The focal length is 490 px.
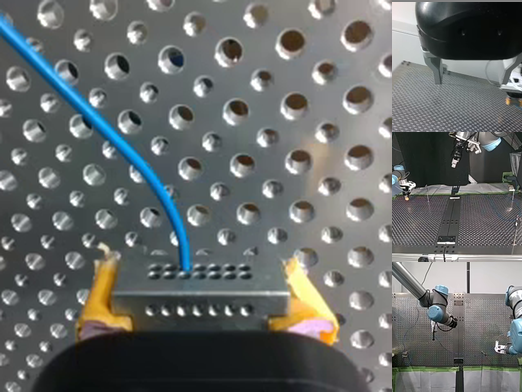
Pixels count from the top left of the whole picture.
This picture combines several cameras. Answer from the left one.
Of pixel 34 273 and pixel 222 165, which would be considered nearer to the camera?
pixel 222 165

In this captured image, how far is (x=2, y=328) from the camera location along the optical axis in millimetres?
247

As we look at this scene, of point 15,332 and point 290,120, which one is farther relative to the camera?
point 15,332

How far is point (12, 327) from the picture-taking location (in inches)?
9.66

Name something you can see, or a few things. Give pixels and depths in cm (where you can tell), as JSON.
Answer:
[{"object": "blue cable", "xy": [89, 115]}, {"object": "small grey connector", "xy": [199, 288]}, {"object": "perforated metal table", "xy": [383, 164], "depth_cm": 17.0}]

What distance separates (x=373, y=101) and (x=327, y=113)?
0.048 ft

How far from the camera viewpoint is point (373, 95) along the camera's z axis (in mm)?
162

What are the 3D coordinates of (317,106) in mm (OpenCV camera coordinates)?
(41, -30, 167)

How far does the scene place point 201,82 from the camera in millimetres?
174

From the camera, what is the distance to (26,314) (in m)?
0.239

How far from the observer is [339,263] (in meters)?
0.190

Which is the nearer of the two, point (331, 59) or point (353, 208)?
point (331, 59)

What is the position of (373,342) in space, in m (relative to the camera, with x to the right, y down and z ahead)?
(0.073, 0.061, 0.204)

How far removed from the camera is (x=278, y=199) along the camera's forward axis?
184 mm

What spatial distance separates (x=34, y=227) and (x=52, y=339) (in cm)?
6.3

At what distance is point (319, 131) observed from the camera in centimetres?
17.1

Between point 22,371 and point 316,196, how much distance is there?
18.3 centimetres

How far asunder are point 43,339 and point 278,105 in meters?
0.164
